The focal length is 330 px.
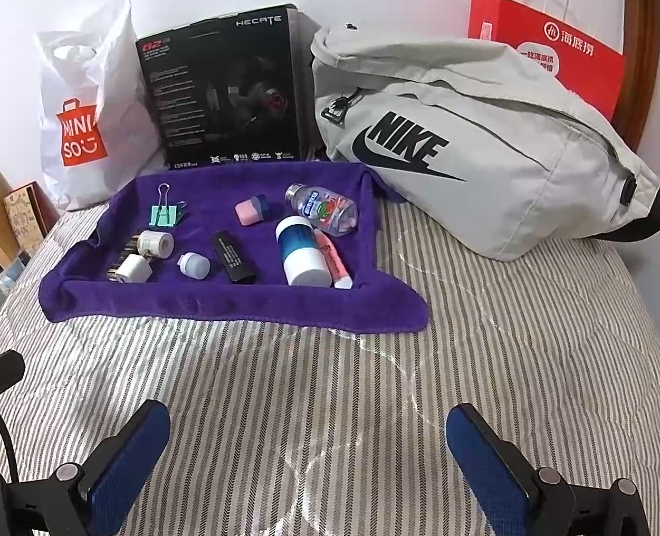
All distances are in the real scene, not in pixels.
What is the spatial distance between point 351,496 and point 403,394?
84mm

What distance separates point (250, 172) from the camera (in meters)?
0.391

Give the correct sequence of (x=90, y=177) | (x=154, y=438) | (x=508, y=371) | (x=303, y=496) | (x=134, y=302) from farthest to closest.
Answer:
1. (x=90, y=177)
2. (x=134, y=302)
3. (x=508, y=371)
4. (x=303, y=496)
5. (x=154, y=438)

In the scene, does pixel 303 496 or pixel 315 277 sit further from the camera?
pixel 315 277

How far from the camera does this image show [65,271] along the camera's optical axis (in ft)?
0.891

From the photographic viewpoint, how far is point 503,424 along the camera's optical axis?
0.197m

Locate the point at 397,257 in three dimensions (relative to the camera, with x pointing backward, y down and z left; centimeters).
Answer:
(-31.9, -1.1, -6.7)

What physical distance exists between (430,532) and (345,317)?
0.558 feet

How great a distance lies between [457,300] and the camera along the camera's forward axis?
11.03 inches

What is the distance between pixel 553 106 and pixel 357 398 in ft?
0.951

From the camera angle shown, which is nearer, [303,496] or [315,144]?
[303,496]

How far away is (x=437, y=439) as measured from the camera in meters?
0.194

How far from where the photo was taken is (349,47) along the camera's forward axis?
11.83 inches

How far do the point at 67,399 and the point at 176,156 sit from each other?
1.234 feet

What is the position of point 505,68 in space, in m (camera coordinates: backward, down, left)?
(-0.250, -0.210, -0.180)

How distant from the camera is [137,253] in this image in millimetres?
325

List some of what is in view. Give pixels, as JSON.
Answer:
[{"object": "red paper bag", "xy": [561, 52]}, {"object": "pink lip balm", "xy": [332, 260]}]

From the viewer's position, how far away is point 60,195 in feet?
1.305
